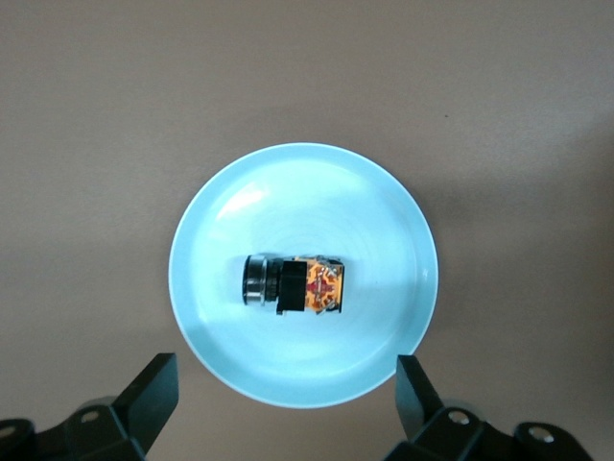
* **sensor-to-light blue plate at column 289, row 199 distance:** 26 cm
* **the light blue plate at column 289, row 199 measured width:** 19 cm
